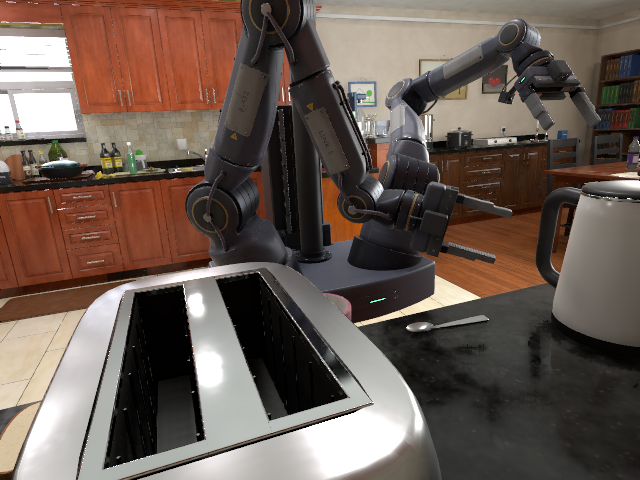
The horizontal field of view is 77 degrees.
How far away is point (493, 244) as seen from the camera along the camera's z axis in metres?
4.082

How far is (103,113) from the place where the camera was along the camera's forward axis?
11.608ft

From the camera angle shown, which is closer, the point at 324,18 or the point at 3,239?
the point at 3,239

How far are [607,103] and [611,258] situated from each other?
244.33 inches

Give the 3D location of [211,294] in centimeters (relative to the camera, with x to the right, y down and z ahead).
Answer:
(-7.3, 3.7, 27.4)

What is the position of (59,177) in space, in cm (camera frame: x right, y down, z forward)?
(-212.4, -51.0, 330.0)

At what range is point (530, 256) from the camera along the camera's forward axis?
12.035 ft

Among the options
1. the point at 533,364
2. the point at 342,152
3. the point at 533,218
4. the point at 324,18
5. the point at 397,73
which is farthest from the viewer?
the point at 533,218

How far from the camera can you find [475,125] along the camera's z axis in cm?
524.2

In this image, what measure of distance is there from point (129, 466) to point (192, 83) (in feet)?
13.072

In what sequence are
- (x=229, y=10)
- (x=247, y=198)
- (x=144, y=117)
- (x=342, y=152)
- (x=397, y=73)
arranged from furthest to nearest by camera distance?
(x=397, y=73), (x=144, y=117), (x=229, y=10), (x=247, y=198), (x=342, y=152)

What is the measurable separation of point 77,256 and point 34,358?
1.232m

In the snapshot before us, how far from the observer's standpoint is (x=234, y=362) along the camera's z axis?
0.191 meters

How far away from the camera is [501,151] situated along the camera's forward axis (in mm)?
4860

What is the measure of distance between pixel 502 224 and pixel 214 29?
376.4 cm

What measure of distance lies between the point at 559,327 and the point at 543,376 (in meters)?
0.125

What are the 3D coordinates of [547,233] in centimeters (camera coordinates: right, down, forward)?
(36.3, -1.0, 64.6)

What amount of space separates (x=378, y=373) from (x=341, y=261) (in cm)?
74.0

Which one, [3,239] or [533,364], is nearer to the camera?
[533,364]

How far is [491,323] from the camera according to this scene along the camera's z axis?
61.0 centimetres

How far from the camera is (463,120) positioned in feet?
16.930

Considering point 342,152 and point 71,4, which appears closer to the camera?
point 342,152

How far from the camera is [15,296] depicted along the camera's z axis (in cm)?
336.1
